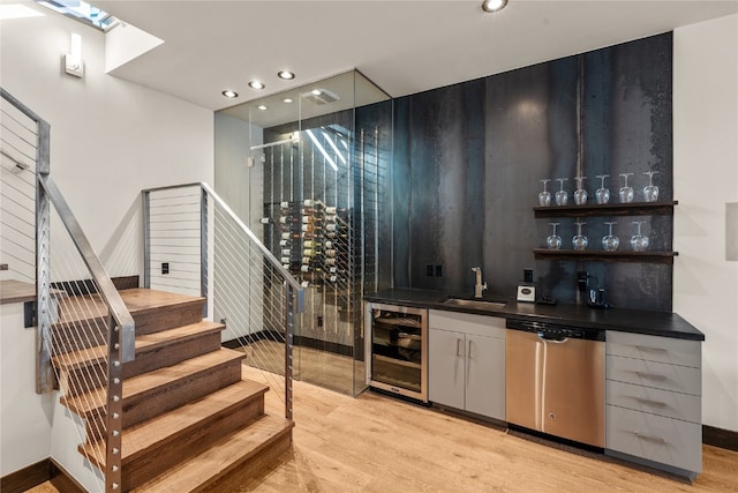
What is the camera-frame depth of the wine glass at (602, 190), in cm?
265.2
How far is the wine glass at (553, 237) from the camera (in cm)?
285.7
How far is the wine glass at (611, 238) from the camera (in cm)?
263.9
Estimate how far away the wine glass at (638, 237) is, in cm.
253.9
